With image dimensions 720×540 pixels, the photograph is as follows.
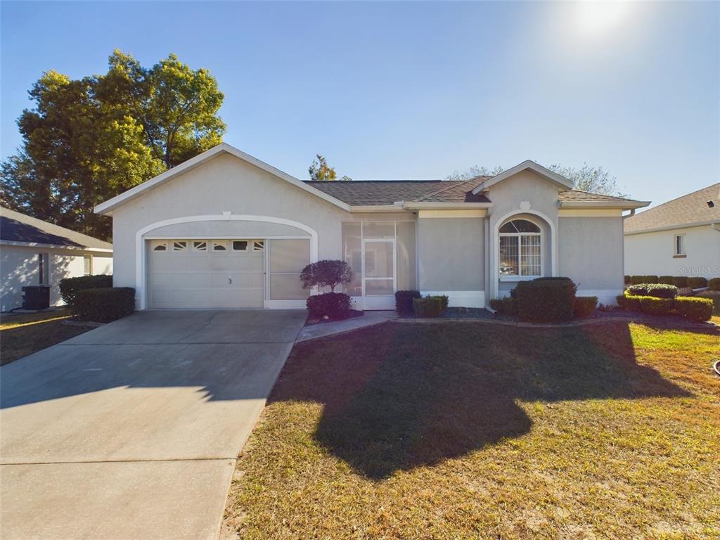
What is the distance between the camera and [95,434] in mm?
4504

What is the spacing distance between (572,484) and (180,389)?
227 inches

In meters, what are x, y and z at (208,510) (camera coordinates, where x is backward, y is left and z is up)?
(-3.08, 1.35, -2.14)

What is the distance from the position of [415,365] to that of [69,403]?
19.2 feet

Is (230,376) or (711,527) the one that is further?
(230,376)

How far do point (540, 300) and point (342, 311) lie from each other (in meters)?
5.53

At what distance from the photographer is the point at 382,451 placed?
3979mm

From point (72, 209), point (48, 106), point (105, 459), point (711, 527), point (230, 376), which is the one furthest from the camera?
point (72, 209)

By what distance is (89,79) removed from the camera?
61.0 feet

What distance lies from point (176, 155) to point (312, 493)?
23.6m

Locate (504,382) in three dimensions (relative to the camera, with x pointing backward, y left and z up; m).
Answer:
(-6.16, -2.58, -2.00)

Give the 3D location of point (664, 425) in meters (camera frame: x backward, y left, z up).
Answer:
(-4.57, -4.04, -2.06)

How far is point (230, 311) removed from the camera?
11477 mm

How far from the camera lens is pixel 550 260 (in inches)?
439

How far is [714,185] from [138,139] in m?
32.4

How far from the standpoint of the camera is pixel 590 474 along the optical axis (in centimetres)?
356

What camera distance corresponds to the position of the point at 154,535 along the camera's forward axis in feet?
9.27

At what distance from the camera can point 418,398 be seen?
17.9 feet

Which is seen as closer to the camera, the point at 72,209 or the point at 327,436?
the point at 327,436

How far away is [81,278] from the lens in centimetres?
1140

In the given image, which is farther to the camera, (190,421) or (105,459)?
(190,421)

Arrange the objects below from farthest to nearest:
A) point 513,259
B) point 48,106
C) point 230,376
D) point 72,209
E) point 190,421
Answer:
point 72,209, point 48,106, point 513,259, point 230,376, point 190,421

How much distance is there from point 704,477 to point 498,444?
1948 millimetres
